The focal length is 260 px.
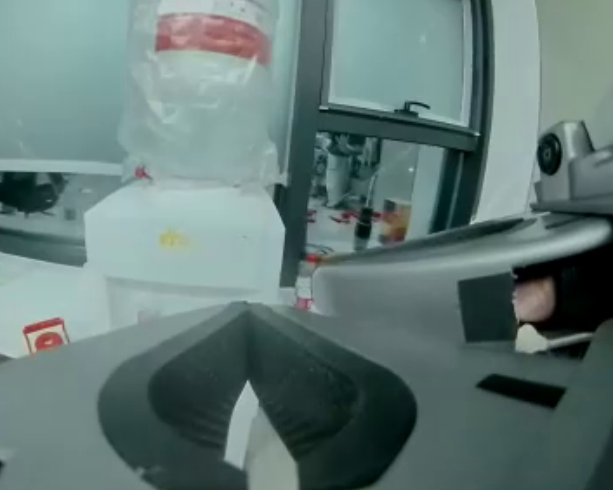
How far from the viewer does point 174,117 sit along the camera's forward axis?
0.30 m

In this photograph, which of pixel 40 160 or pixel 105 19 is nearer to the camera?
pixel 105 19

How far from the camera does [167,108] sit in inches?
11.35

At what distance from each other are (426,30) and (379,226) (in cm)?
107.0

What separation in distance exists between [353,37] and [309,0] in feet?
0.74

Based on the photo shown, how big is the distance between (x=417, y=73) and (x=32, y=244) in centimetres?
182.4

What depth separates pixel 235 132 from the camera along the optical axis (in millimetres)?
361

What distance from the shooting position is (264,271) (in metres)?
0.39

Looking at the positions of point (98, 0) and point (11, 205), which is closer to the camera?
point (98, 0)

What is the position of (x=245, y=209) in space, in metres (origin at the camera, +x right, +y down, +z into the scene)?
(-0.090, -0.052, 0.382)

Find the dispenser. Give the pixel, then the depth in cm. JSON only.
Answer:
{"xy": [184, 247], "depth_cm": 34.1}

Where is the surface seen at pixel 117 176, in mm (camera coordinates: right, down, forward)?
(-743, -243, 838)

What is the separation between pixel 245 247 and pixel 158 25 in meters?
0.35

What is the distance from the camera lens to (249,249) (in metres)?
0.37

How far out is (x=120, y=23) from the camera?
54.6 centimetres

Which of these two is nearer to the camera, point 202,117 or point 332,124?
point 202,117

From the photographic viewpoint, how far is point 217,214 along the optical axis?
351 mm

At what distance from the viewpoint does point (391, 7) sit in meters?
0.81
